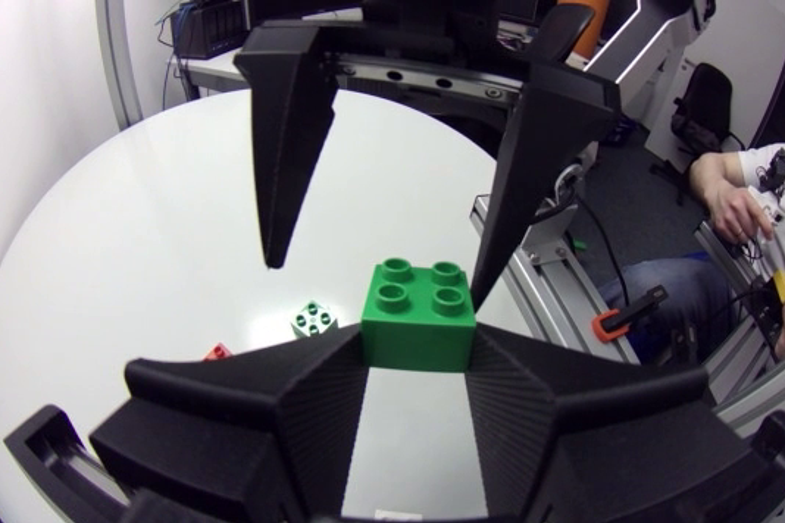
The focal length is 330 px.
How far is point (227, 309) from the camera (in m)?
0.296
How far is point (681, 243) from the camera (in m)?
1.587
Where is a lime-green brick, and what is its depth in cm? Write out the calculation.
Pixel: (418, 320)
Edge pixels: (363, 311), (473, 319)
Size in the image = sqrt((473 - 363)^2 + (319 - 311)^2) = 110 px
True size: about 3.2 cm
Distance from the camera = focal length * true size / size in the image = 330 * 3.2 / 110 = 9.6 cm
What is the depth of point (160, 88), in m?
1.030
